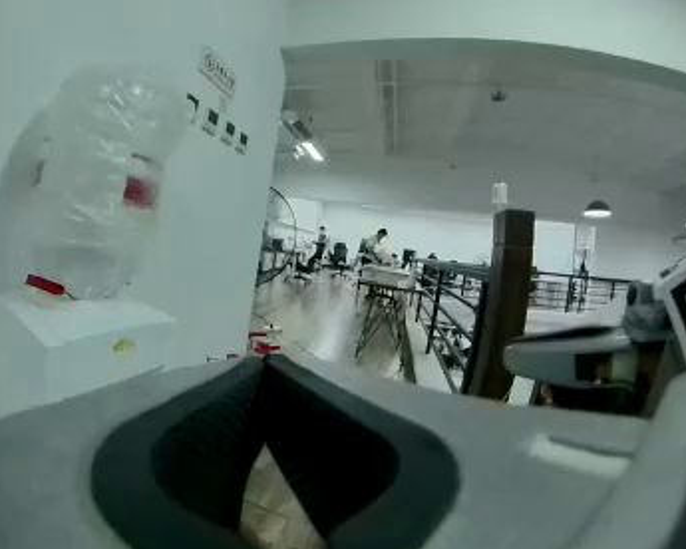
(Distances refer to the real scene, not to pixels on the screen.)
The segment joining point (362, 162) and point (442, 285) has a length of 289 cm.
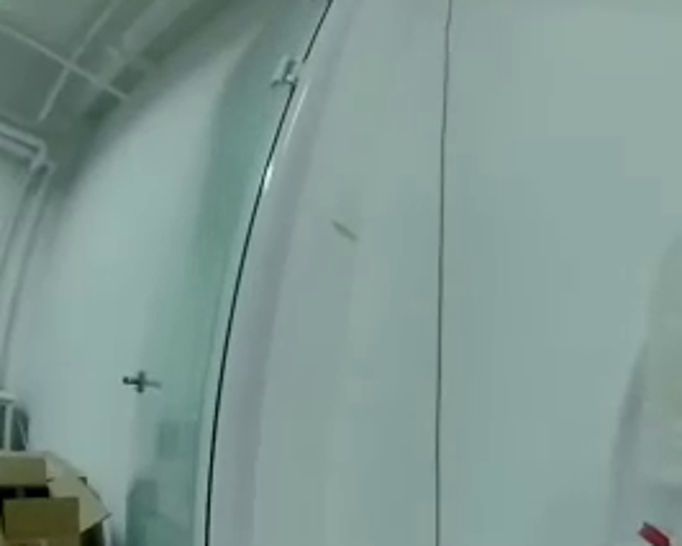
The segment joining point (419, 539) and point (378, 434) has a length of 24 cm.
